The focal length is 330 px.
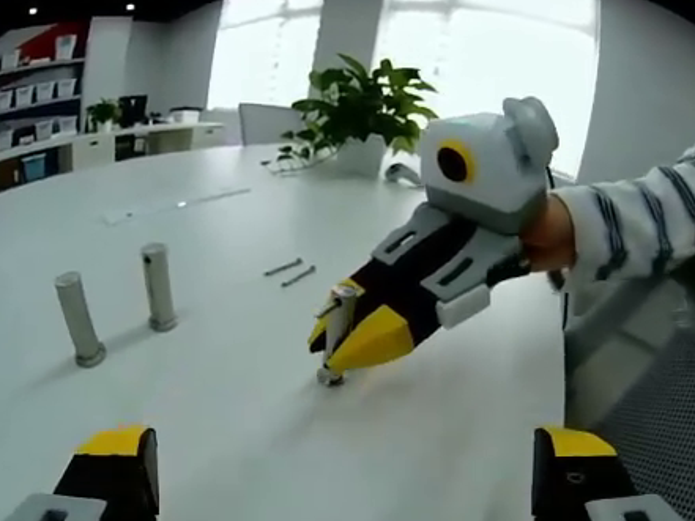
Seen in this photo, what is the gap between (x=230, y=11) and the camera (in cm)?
321.6

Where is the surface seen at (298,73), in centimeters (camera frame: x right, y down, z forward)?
(-47.9, -192.1, 299.6)

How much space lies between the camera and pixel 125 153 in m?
3.075

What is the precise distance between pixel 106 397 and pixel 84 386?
0.022m

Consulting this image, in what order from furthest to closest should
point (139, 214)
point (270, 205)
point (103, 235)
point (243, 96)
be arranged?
point (243, 96) > point (270, 205) > point (139, 214) > point (103, 235)

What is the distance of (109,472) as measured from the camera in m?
0.057

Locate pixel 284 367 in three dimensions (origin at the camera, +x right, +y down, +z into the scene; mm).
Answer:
(-43, 73, 218)

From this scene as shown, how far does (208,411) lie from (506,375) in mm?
226

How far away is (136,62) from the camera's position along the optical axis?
385.8 centimetres

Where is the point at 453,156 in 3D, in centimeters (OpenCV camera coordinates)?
(6.0, -6.0, 17.9)

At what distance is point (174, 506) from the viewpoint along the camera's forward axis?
11.1 cm

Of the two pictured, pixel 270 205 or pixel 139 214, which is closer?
pixel 139 214

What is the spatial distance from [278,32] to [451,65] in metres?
1.976

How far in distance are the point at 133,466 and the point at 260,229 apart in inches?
15.66

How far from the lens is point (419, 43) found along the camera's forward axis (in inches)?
88.85

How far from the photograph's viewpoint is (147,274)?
207 mm

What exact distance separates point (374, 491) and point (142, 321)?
0.697ft

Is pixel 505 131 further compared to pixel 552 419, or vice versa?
pixel 552 419

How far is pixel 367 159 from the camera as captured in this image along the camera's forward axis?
938 millimetres

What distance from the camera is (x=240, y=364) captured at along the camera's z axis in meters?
0.212

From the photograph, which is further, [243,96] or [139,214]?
[243,96]

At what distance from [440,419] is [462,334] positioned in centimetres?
11.0

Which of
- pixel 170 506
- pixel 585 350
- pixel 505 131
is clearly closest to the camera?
pixel 170 506
